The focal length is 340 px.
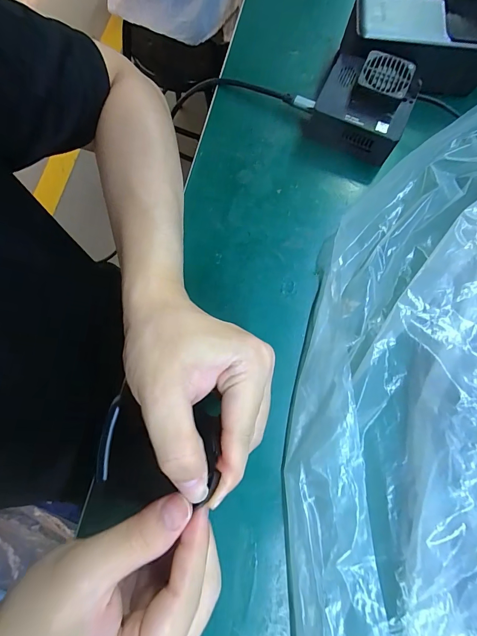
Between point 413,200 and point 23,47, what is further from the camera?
point 413,200

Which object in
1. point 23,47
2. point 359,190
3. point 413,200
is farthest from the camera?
point 359,190

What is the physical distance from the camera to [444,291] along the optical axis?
0.775ft

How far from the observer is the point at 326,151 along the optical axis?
1.006 ft

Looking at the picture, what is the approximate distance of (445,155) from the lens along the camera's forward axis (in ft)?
0.877

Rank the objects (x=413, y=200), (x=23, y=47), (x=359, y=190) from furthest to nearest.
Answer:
(x=359, y=190) → (x=413, y=200) → (x=23, y=47)

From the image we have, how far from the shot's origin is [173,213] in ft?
0.743

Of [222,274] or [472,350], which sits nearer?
[472,350]

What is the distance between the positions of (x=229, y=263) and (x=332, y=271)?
8.4 centimetres

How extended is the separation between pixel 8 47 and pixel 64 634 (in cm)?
31.2

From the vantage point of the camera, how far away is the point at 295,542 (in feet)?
0.782

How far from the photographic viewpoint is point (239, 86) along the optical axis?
1.029 feet

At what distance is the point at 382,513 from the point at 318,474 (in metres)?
0.048

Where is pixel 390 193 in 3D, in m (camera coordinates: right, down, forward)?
(0.130, -0.108, 0.286)

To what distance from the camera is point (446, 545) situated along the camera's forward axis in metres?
0.210

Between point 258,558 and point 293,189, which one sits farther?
point 293,189

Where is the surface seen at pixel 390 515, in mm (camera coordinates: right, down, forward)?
(98, 128, 227)

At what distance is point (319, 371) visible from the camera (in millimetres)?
260

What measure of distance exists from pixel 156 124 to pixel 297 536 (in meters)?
0.324

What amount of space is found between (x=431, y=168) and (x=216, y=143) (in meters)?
0.183

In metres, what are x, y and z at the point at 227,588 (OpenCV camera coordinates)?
(-0.008, 0.179, 0.231)

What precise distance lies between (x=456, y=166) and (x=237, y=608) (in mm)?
355

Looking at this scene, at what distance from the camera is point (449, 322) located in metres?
0.233
